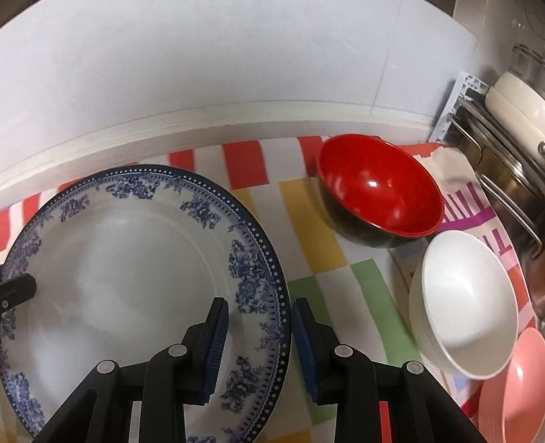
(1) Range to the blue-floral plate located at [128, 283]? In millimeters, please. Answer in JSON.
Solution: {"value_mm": 136}
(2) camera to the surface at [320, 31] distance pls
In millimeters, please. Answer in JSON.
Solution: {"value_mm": 201}
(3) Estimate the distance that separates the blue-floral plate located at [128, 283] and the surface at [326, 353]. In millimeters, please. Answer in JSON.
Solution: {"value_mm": 129}
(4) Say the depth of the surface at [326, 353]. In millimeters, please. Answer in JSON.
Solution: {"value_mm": 74}
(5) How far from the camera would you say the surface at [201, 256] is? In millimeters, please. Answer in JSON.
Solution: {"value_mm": 145}
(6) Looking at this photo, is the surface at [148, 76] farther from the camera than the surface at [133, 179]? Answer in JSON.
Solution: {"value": true}
